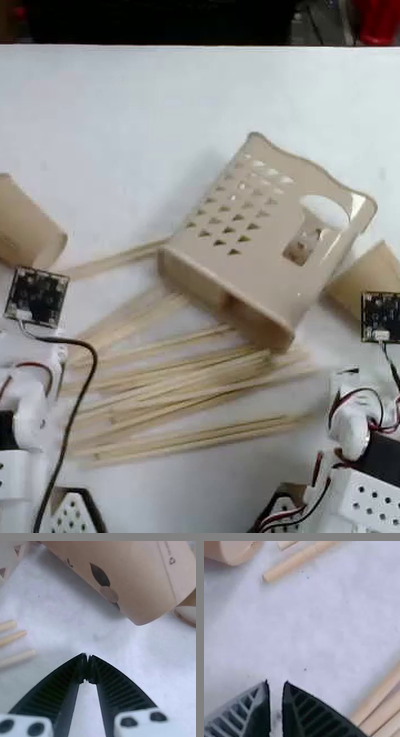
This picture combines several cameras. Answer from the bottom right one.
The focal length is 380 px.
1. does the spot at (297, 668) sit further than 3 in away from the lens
yes
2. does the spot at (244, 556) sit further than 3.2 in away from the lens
yes
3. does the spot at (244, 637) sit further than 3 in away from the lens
yes
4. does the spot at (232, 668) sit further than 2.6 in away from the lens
yes
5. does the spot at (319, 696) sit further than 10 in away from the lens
no
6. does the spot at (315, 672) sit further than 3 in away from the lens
yes
